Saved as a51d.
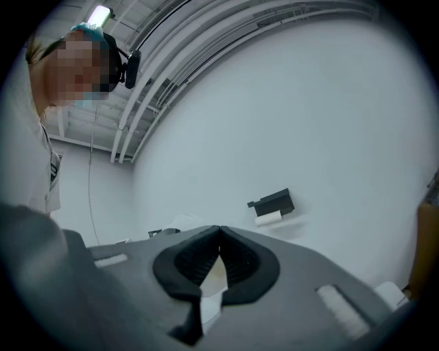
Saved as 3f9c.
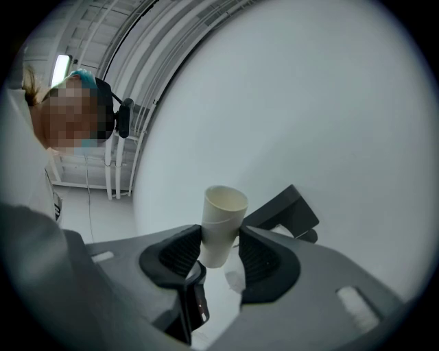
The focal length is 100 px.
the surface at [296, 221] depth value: 0.19 m
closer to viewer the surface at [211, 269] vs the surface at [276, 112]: the surface at [276, 112]
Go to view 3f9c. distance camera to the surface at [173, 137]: 0.63 m
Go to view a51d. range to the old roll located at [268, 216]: 0.38 m
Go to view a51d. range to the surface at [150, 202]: 1.22 m
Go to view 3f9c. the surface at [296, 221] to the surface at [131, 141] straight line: 2.39 m
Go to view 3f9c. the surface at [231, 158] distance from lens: 0.32 m
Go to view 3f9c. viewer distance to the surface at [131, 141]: 1.54 m
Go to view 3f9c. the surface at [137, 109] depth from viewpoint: 1.01 m
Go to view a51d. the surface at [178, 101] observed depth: 1.21 m
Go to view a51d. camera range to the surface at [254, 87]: 0.61 m
